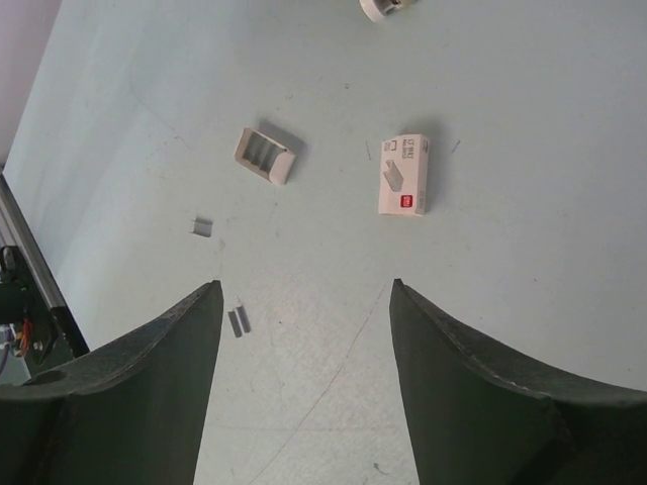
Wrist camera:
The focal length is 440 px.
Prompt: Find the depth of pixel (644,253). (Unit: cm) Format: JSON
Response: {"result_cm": 24.0}

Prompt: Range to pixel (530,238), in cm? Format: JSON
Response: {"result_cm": 27.2}

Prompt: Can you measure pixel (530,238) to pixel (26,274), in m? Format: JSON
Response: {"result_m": 0.687}

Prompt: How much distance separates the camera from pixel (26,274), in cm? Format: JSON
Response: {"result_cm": 64.1}

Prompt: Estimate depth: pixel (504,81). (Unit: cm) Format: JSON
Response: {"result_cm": 28.2}

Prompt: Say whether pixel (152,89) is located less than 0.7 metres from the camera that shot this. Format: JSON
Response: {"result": true}

